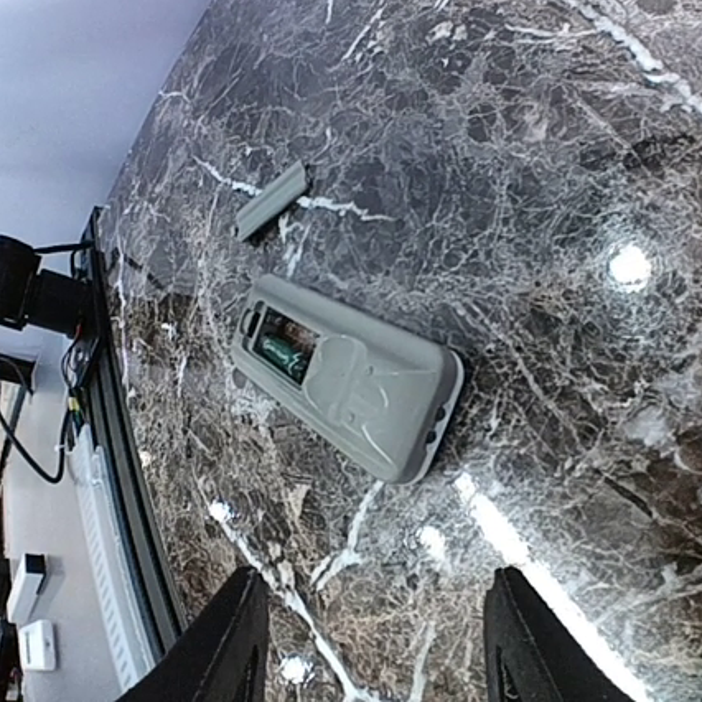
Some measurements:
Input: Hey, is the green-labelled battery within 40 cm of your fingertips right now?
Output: yep
